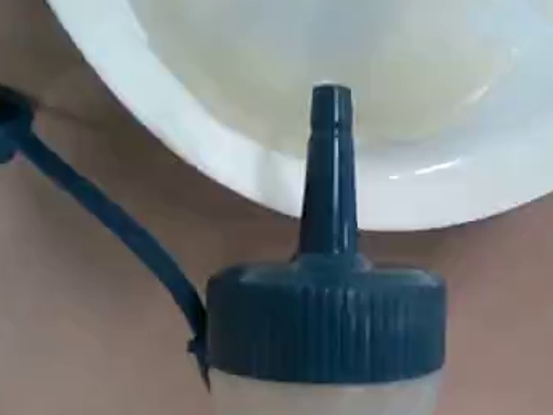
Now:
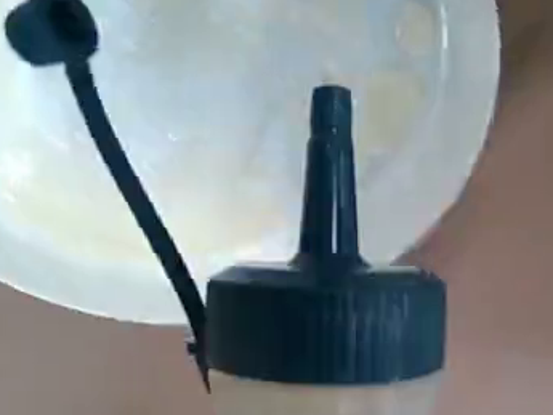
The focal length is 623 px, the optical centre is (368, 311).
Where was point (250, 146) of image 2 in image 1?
out of view
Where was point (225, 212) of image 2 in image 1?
[429, 67]
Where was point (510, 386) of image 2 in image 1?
out of view
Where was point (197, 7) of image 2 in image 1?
out of view
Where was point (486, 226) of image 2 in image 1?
out of view
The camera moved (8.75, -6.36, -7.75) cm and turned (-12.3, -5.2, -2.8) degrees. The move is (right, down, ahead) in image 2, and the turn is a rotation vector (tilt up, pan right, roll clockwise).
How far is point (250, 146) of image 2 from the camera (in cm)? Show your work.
Match in image 1: out of view, so can't triangulate
Estimated depth ~ 20.7 cm
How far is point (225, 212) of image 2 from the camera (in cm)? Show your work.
Match in image 1: (429, 67)
Lens distortion: small
Corrected for the turn = (429, 67) rotated by (12.3, 5.2, 2.8) degrees = (515, -104)
Disparity in y = -104 - 212 = -316 px
Pixels from centre = -104 - 311 = -415 px
Depth = (focal length * move down - pixels from centre * move ahead) / disparity = (623 * (-6.36) - (-415) * (-7.75)) / (-316) = (-3962.28 - 3216.25) / (-316) = -7178.53 / (-316) = 22.7 cm
